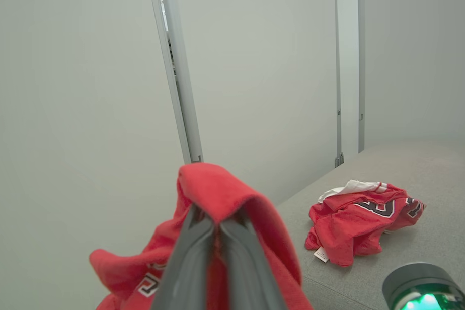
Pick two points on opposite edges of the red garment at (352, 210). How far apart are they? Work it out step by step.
Physical size: about 13.0 cm
Opposite edges: (334, 188), (379, 243)
Size in pixels = sqrt((379 - 334)^2 + (243 - 188)^2) = 71 px
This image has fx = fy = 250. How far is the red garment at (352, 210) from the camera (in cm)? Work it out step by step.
Distance from the camera = focal length * physical size / size in pixels = 250 * 13.0 / 71 = 45.8 cm
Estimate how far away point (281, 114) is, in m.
1.062
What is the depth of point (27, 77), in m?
0.472
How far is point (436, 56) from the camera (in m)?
0.959
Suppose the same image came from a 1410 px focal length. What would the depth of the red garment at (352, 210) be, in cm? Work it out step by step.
Distance from the camera = focal length * physical size / size in pixels = 1410 * 13.0 / 71 = 258.2 cm
